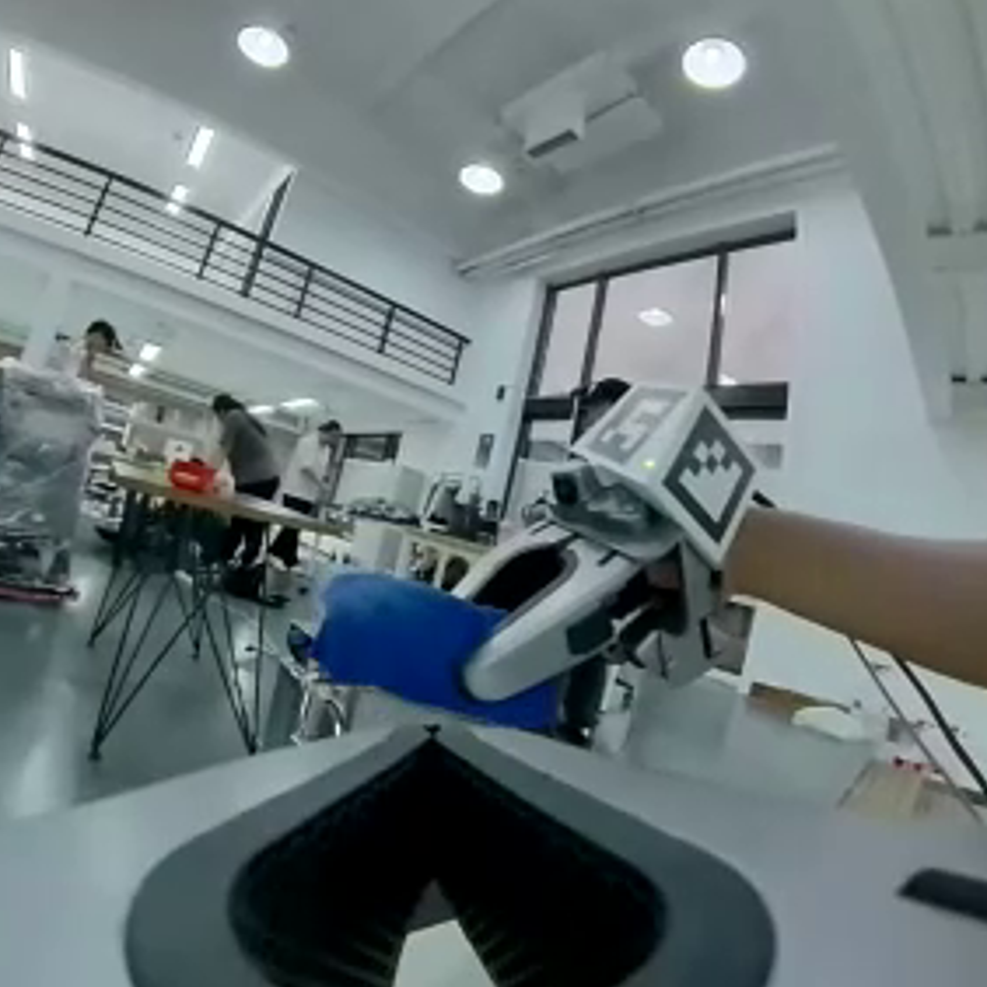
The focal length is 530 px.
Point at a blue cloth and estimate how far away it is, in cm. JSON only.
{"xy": [397, 635], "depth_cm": 23.7}
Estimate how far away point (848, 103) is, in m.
1.193
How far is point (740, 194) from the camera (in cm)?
462.2
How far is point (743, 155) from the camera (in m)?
4.688
